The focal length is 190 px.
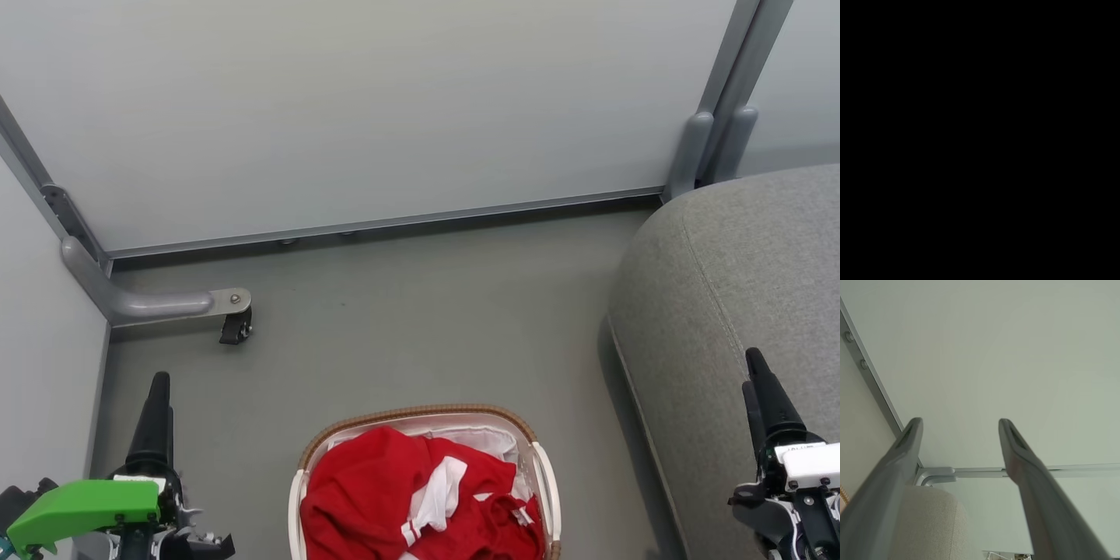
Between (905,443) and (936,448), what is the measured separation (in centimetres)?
79.0

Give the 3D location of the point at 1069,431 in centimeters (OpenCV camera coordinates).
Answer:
(33.1, 4.0, 74.5)

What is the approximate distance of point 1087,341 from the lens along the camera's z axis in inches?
20.82

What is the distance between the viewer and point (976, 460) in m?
0.880

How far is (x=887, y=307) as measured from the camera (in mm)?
485

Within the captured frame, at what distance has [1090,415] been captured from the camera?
0.694 m

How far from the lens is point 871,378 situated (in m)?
0.693

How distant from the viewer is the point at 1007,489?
100.4 centimetres

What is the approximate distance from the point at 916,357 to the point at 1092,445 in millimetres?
732

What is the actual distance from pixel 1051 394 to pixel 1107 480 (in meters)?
0.568

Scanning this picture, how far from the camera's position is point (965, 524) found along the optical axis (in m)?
0.619

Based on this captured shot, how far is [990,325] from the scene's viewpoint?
0.516 meters

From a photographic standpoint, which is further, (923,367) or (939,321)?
(923,367)

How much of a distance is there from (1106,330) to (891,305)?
0.575m

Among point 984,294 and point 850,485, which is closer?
point 984,294

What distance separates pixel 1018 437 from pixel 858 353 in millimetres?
756

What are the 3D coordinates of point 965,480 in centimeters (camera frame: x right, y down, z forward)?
(-7.1, 31.4, 98.5)

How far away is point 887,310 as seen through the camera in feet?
1.606

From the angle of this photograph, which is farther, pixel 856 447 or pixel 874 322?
pixel 856 447

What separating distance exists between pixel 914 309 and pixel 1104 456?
2.891 ft

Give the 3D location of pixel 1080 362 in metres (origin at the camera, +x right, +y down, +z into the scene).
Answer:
(0.288, -0.165, 0.568)
